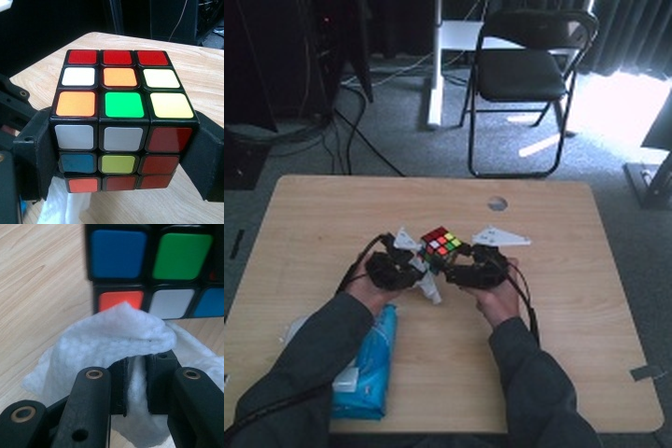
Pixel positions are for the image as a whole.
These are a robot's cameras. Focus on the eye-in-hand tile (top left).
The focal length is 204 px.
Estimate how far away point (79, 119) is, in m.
0.07
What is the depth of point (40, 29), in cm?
93.5
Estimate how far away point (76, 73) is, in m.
0.09
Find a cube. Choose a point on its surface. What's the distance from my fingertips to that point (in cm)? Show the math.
Where the fingertips would meet: pixel (112, 123), depth ≈ 11.2 cm
Cube: pixel (123, 121), depth ≈ 7.3 cm
Ahead = object depth - fingertip depth = 7.3 - 11.2 = -3.9 cm
Right of the fingertips ≈ 0.1 cm
Down from the fingertips ≈ -0.3 cm
Distance = sqrt(ahead^2 + right^2 + down^2) = sqrt((-3.9)^2 + 0.1^2 + (-0.3)^2) = 3.9 cm
